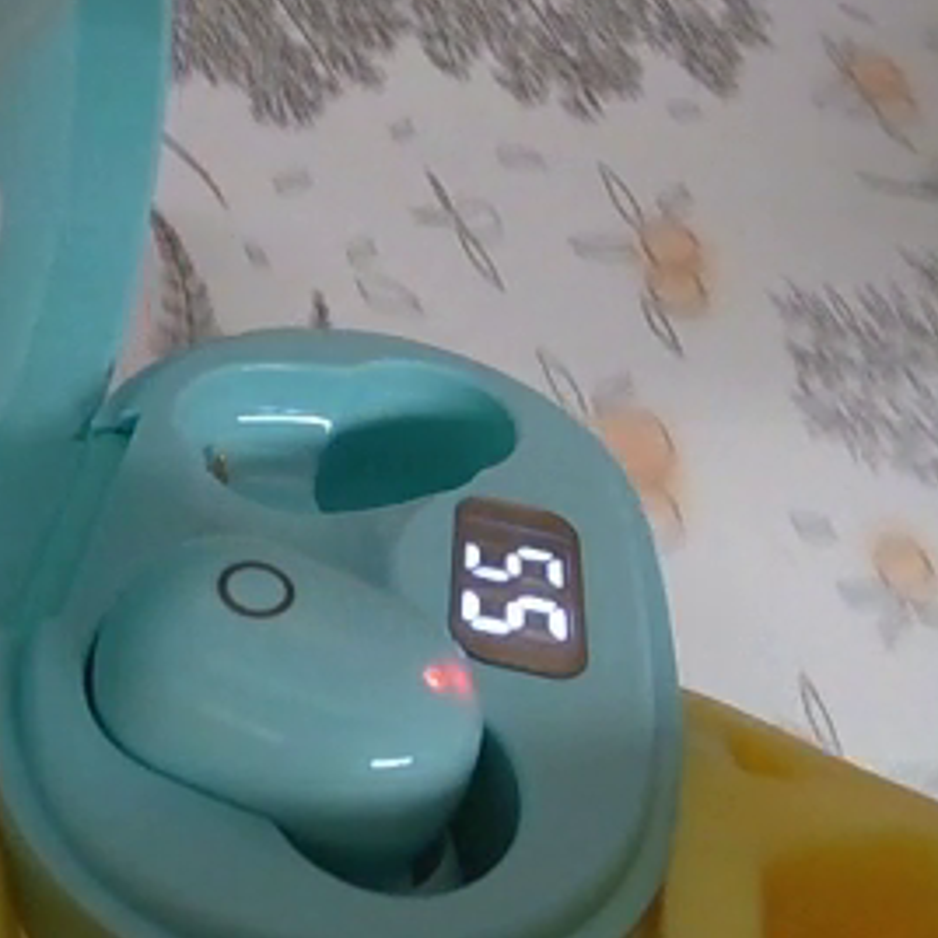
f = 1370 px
Depth reading at the small display at x=519, y=593? Approx. 83 mm
What's the seated earbud at x=271, y=680's width? Approx. 13 mm
how long the seated earbud at x=271, y=680 is? Approx. 20 mm
